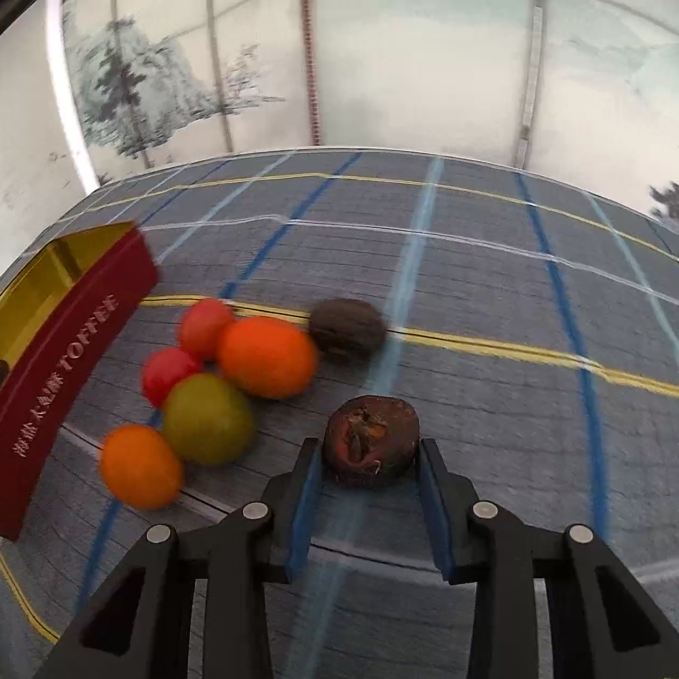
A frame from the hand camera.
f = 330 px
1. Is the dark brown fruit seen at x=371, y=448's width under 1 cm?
no
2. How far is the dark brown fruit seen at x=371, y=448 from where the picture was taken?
10.8 cm
